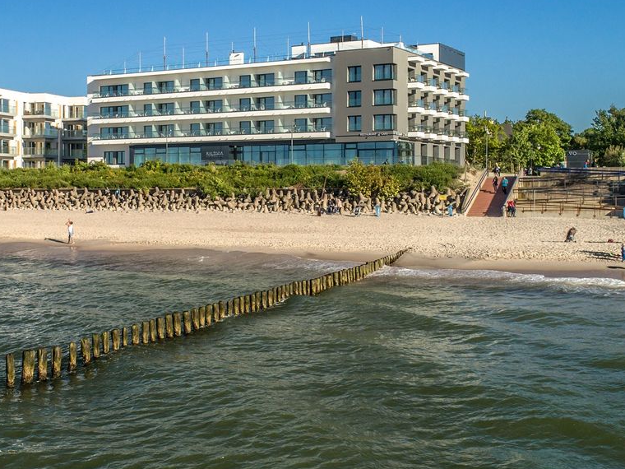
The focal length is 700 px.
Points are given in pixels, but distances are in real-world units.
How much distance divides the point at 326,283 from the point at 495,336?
9.46m

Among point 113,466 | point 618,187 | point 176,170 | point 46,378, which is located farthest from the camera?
point 176,170

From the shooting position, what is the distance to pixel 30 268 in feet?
122

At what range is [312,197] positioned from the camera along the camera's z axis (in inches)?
2298

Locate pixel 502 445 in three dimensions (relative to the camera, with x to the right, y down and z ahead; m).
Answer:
(4.08, 4.56, 16.10)

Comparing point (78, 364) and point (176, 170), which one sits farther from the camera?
point (176, 170)

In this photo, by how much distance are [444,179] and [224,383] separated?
134 feet

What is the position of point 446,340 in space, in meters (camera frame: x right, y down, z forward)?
(4.30, 3.43, 23.84)

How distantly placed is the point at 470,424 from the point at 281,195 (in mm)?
43219

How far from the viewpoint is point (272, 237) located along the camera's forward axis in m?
46.3

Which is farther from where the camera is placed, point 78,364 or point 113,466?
point 78,364

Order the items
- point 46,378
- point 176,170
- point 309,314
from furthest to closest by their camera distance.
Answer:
point 176,170, point 309,314, point 46,378

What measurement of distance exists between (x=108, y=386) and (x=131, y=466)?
5.19 metres

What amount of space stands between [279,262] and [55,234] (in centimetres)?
1971

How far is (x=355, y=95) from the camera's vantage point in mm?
72676

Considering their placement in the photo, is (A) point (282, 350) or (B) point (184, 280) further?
(B) point (184, 280)

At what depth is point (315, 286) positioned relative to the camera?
102 feet

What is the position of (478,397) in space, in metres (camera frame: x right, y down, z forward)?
(4.16, 4.11, 18.73)

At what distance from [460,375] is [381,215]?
34117 millimetres

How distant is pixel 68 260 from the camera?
131 feet

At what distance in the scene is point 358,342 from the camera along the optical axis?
23372 millimetres

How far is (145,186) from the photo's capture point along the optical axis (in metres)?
62.5

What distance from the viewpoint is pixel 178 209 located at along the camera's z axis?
60.1 m
